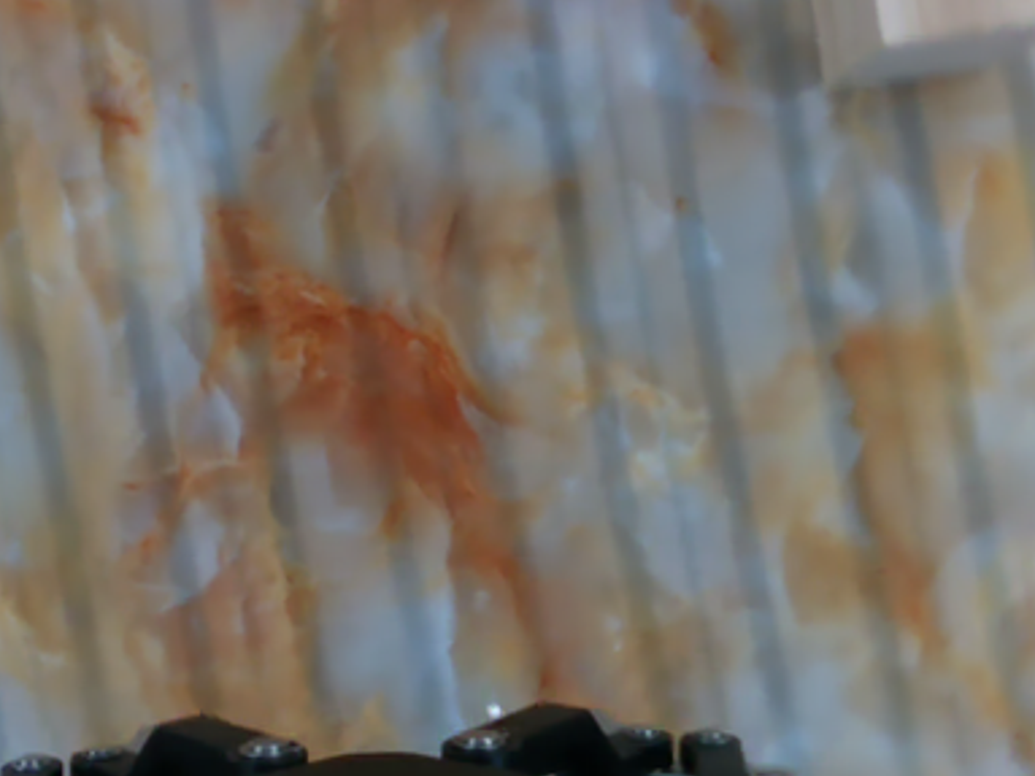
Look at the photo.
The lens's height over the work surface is 17.2 inches.
